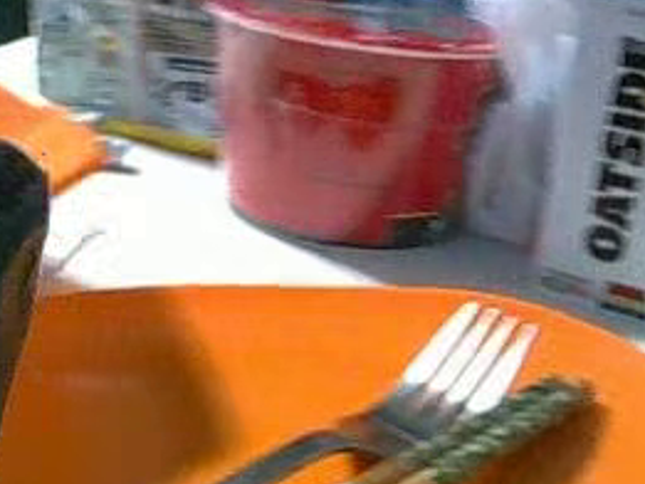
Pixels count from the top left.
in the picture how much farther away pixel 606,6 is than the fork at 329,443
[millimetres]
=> 99 millimetres
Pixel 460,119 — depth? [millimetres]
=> 381 millimetres
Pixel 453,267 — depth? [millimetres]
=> 386 millimetres
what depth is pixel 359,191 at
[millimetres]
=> 386 millimetres
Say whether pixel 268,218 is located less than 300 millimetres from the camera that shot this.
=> no
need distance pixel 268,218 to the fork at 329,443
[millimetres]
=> 187 millimetres
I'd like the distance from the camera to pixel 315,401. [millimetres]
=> 262 millimetres
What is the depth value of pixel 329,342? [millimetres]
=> 285 millimetres
